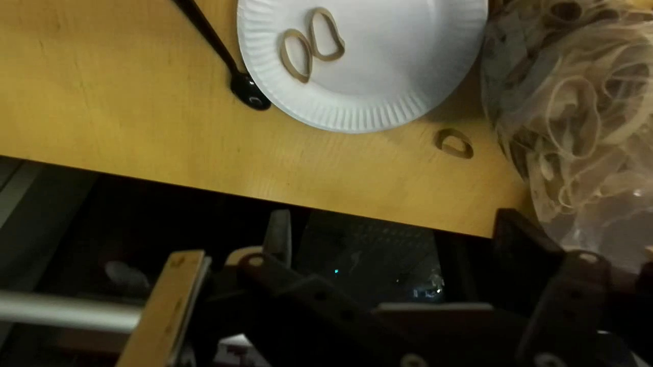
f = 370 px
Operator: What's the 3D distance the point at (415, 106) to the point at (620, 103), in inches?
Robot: 7.8 inches
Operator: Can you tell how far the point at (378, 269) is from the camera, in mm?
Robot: 2017 millimetres
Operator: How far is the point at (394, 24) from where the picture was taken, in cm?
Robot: 34.7 centimetres
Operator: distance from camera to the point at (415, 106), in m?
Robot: 0.407 metres
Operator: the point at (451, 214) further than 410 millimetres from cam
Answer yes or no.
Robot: yes
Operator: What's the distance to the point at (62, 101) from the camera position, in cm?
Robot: 43.0 centimetres
